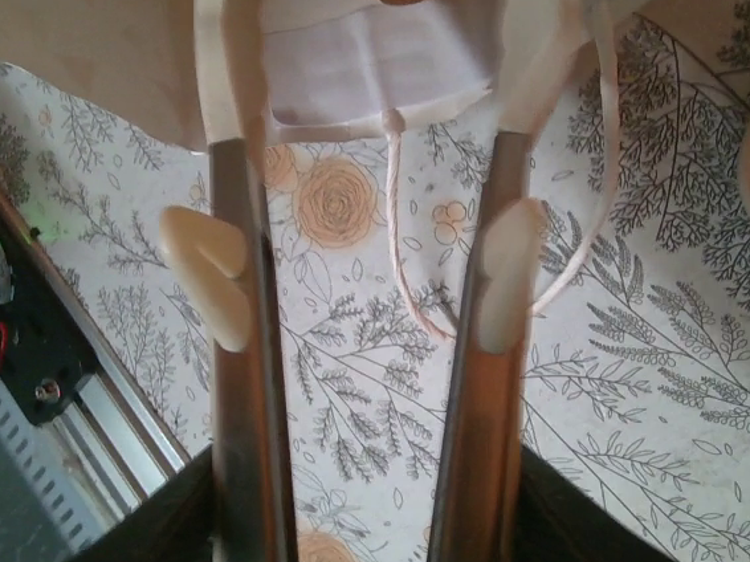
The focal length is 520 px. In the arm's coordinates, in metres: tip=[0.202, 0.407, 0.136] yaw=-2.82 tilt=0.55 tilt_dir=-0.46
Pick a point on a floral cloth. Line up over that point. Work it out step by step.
Floral cloth: pixel (648, 398)
Spot straight below the gripper: (362, 462)
Gap right in the picture ≈ 0.059 m
Gap up in the picture ≈ -0.018 m (as if seen from straight overhead; perspective puts the point's pixel above the landing spot)
Picture right, in the arm's axes = (cos(yaw), sin(yaw)) = (cos(-2.82), sin(-2.82)) = (-0.949, -0.316)
Picture up, in the arm's axes = (-sin(yaw), cos(yaw)) = (0.316, -0.949)
Move = gap right × picture right + gap up × picture up = 0.059 × (-0.949, -0.316) + (-0.018) × (0.316, -0.949) = (-0.062, -0.002) m
Goal = tip + move = (0.202, 0.407) + (-0.062, -0.002) = (0.140, 0.405) m
Length of the move = √((-0.062)² + (-0.002)²) = 0.062 m
Already lined up (within 0.02 m)? 0.062 ≥ 0.02, so no
